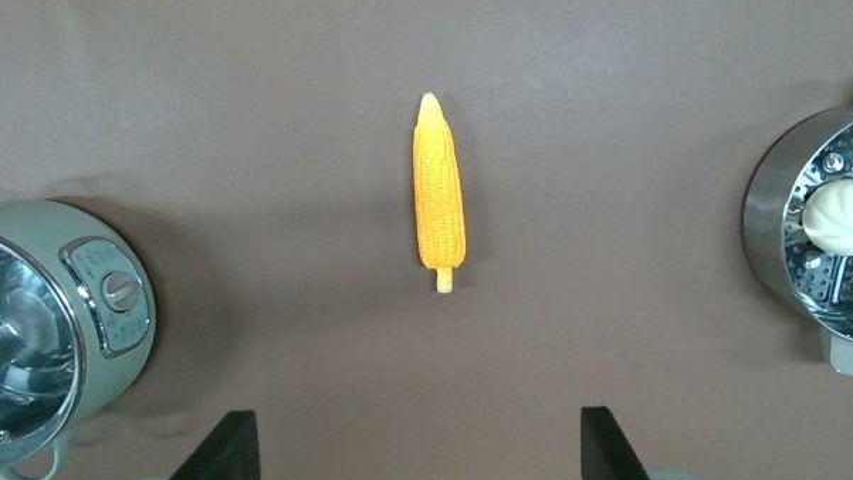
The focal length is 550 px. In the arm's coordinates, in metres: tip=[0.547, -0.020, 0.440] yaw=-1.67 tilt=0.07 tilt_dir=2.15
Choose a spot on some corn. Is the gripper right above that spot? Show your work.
Corn: pixel (436, 178)
Spot straight below the gripper: (466, 205)
Error right in the picture ≈ -0.028 m
Error up in the picture ≈ 0.034 m
Picture right, in the arm's axes = (cos(yaw), sin(yaw)) = (cos(-1.67), sin(-1.67)) = (-0.099, -0.995)
Picture up, in the arm's axes = (-sin(yaw), cos(yaw)) = (0.995, -0.099)
Move = error right × picture right + error up × picture up = -0.028 × (-0.099, -0.995) + 0.034 × (0.995, -0.099) = (0.037, 0.024) m
Target = tip + move = (0.547, -0.020) + (0.037, 0.024) = (0.584, 0.004) m
Length of the move = √(0.037² + 0.024²) = 0.044 m
Lined up (within 0.02 m)? 0.044 ≥ 0.02, so no
